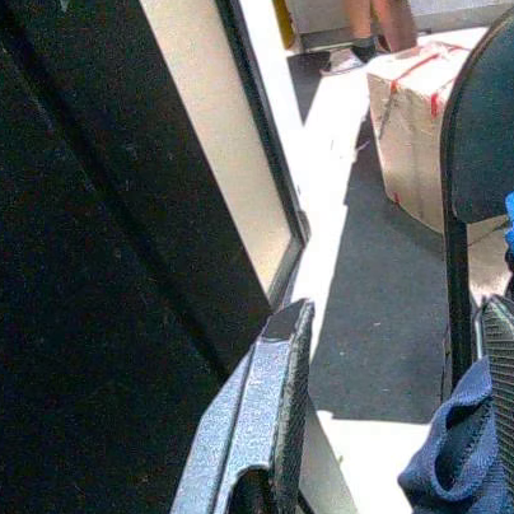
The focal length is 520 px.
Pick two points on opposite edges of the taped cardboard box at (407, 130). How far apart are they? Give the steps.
Physical size ≈ 35.7 cm
Opposite edges: (397, 204), (420, 49)
Size in pixels = sqrt((420 - 397)^2 + (204 - 49)^2) = 157 px
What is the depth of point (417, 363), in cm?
98.8
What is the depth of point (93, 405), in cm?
21.3
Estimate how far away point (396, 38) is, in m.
1.322
